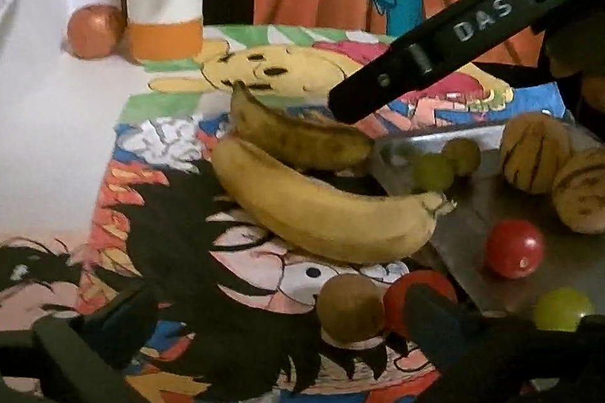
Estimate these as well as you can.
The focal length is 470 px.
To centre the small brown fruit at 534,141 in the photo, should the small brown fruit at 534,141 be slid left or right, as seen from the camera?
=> left
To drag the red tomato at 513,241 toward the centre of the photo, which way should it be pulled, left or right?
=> left
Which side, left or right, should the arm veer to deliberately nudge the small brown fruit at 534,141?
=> right
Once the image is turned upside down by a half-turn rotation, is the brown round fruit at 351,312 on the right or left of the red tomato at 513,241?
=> right
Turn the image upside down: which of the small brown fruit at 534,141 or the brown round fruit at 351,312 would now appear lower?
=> the small brown fruit
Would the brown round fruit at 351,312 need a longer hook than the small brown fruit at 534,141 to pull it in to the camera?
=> no
